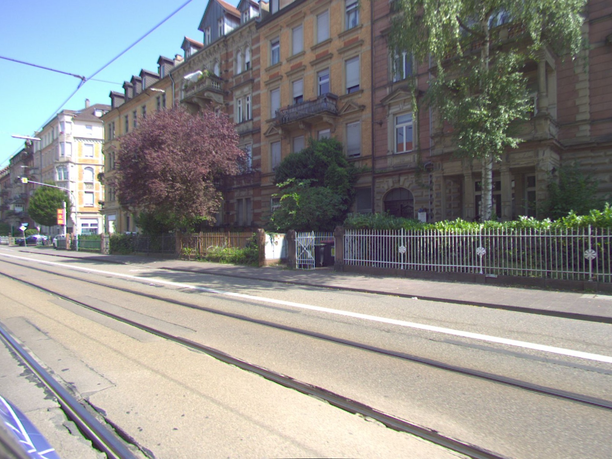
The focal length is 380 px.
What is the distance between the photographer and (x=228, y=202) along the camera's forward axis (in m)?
29.1

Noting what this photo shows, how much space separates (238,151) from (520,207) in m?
14.2

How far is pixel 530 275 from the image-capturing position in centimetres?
940

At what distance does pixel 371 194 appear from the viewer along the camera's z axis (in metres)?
20.3

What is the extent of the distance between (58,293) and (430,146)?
15025 mm

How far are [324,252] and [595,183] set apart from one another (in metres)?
10.1

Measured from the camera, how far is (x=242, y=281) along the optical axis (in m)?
11.4

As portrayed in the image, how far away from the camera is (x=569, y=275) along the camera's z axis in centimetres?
920

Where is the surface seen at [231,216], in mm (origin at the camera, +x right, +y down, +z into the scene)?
(-5609, -963, 29004)

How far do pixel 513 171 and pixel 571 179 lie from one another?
183 centimetres

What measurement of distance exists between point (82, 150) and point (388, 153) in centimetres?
5929

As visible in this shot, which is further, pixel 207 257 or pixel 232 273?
pixel 207 257

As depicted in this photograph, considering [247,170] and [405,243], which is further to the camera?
[247,170]

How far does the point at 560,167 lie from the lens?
1368 cm

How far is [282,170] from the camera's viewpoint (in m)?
21.8

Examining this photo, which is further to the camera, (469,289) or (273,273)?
(273,273)

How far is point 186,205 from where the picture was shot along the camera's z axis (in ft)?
67.5

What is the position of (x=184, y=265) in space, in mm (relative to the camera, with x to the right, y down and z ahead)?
(-5385, 1559, 17173)

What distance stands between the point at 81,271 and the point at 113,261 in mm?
7289

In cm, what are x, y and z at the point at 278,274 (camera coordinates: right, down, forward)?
(-91, 149, 1295)

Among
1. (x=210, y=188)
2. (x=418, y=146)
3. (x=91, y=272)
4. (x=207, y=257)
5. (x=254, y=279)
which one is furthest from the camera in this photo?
(x=210, y=188)

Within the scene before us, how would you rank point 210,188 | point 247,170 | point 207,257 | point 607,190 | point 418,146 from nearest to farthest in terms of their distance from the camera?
point 607,190, point 418,146, point 207,257, point 210,188, point 247,170

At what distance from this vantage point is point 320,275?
1239 cm
